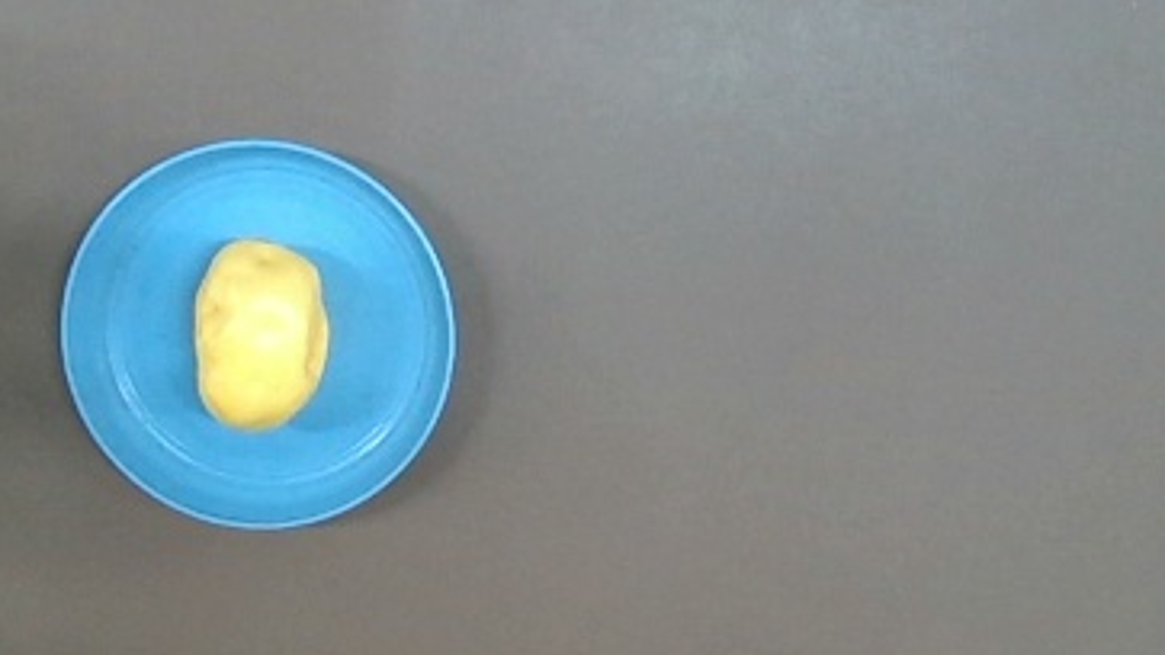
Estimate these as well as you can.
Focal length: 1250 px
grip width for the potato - 0.064 meters.
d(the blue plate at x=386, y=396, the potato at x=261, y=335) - 0.082 meters.
